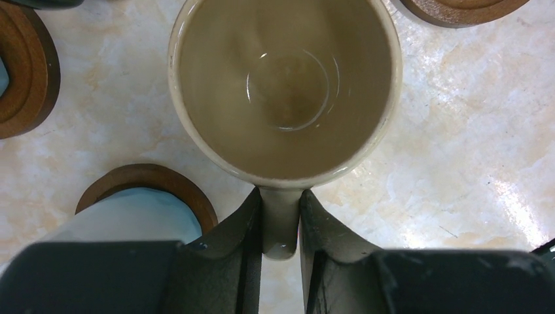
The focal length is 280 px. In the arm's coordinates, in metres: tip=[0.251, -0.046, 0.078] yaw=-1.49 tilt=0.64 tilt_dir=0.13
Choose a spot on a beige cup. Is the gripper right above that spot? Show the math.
Beige cup: pixel (284, 71)
Spot straight below the gripper: (282, 193)
Gap right in the picture ≈ -0.001 m
Gap up in the picture ≈ 0.064 m
Picture right, in the arm's axes = (cos(yaw), sin(yaw)) = (cos(-1.49), sin(-1.49)) = (0.081, -0.997)
Picture up, in the arm's axes = (-sin(yaw), cos(yaw)) = (0.997, 0.081)
Move = gap right * picture right + gap up * picture up = -0.001 * (0.081, -0.997) + 0.064 * (0.997, 0.081) = (0.064, 0.006) m
Target = tip + move = (0.251, -0.046) + (0.064, 0.006) = (0.315, -0.040) m
Distance to move = sqrt(0.064^2 + 0.006^2) = 0.064 m
Lined up (within 0.02 m)? 0.064 >= 0.02, so no
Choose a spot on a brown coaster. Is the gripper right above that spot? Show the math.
Brown coaster: pixel (151, 176)
Spot straight below the gripper: (282, 193)
Gap right in the picture ≈ -0.098 m
Gap up in the picture ≈ -0.009 m, after correcting for the viewing angle (in raw pixels, the point is above the landing spot)
Picture right, in the arm's axes = (cos(yaw), sin(yaw)) = (cos(-1.49), sin(-1.49)) = (0.081, -0.997)
Picture up, in the arm's axes = (-sin(yaw), cos(yaw)) = (0.997, 0.081)
Move = gap right * picture right + gap up * picture up = -0.098 * (0.081, -0.997) + (-0.009) * (0.997, 0.081) = (-0.017, 0.097) m
Target = tip + move = (0.251, -0.046) + (-0.017, 0.097) = (0.234, 0.051) m
Distance to move = sqrt((-0.017)^2 + 0.097^2) = 0.098 m
Lined up (within 0.02 m)? 0.098 >= 0.02, so no
